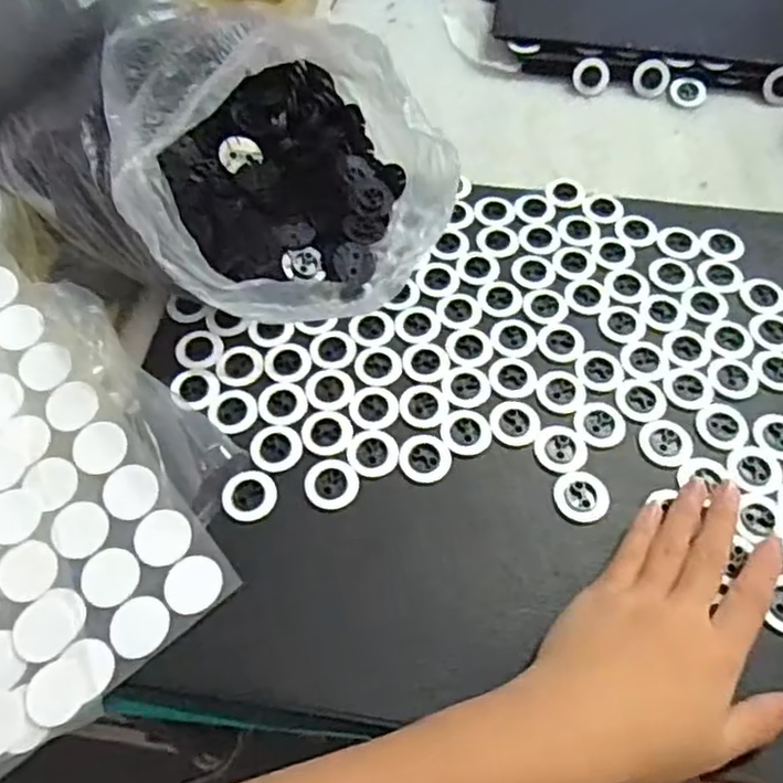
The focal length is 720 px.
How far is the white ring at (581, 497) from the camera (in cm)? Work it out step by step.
Opposite edges: (553, 497), (610, 498)
Actual size ≈ 3.1 cm
Apparent size = sqrt((610 - 553)^2 + (498 - 497)^2) = 57 px
Depth = focal length * actual size / apparent size = 720 * 3.1 / 57 = 39.2 cm
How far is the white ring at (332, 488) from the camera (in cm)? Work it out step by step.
Opposite edges: (303, 485), (360, 485)
Actual size ≈ 3.1 cm
Apparent size = 360 - 303 = 57 px
Depth = focal length * actual size / apparent size = 720 * 3.1 / 57 = 39.2 cm
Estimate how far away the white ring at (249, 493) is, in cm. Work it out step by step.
Opposite edges: (221, 496), (277, 496)
Actual size ≈ 3.0 cm
Apparent size = 277 - 221 = 56 px
Depth = focal length * actual size / apparent size = 720 * 3.0 / 56 = 38.6 cm
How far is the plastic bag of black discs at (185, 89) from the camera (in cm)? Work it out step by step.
Opposite edges: (108, 164), (459, 164)
Actual size ≈ 21.2 cm
Apparent size = 459 - 108 = 351 px
Depth = focal length * actual size / apparent size = 720 * 21.2 / 351 = 43.5 cm
